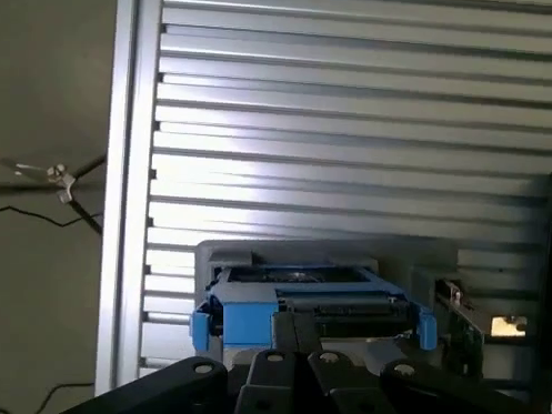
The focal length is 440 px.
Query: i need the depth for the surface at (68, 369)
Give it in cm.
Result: 125.1 centimeters.
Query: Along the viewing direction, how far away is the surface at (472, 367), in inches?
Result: 11.6 inches.
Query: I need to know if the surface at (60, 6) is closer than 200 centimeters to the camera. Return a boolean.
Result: True
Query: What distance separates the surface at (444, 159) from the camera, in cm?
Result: 37.0 centimeters.
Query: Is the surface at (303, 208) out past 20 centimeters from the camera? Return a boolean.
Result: True
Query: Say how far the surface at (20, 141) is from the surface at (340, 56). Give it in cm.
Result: 119.1 centimeters.
